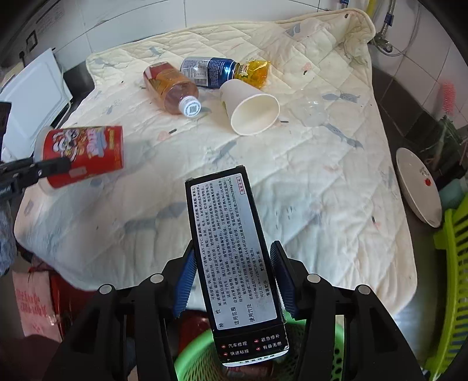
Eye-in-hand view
The real-world width of the white text label is close to 0.035 meters.
